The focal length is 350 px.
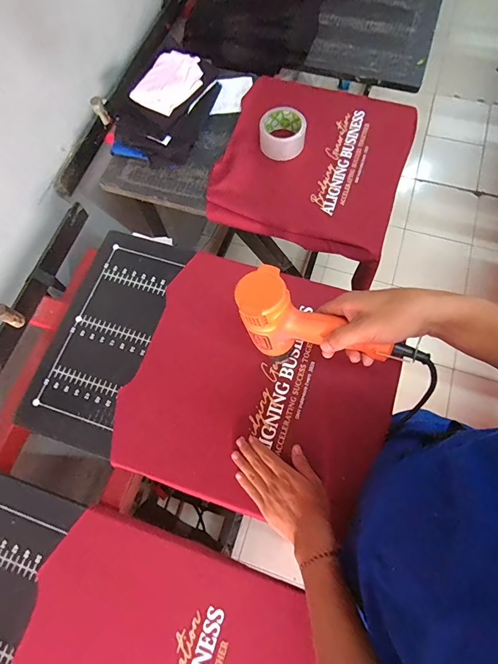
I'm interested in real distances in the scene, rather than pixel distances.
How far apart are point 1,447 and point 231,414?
0.422 metres

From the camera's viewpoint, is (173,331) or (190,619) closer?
(190,619)

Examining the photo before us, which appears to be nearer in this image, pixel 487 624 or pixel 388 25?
pixel 487 624

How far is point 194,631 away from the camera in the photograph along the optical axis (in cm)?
49.1

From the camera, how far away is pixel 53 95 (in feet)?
2.411

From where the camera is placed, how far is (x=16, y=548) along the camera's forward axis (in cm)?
54.0

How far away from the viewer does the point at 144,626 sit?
1.641 feet

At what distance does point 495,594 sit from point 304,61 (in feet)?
3.573

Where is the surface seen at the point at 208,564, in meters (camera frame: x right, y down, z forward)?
(-0.059, 0.336, 0.515)

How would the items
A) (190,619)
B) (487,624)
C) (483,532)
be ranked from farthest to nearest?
(190,619), (483,532), (487,624)

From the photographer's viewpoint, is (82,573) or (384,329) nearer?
(384,329)

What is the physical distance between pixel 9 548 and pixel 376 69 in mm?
1234

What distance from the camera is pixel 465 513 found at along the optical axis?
0.337 metres

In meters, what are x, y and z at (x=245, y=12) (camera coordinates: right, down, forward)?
(-0.010, -0.829, 0.921)

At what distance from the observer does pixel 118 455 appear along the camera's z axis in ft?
1.850

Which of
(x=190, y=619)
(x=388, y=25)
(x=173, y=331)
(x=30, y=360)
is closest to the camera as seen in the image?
(x=190, y=619)

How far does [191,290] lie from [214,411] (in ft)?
0.731

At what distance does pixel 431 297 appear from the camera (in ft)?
1.143

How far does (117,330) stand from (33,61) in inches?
21.74

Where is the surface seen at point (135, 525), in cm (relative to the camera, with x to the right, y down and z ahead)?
(-17.4, 29.4, 54.1)

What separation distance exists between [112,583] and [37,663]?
0.136m

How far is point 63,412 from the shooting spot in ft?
1.991

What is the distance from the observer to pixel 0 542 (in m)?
0.543
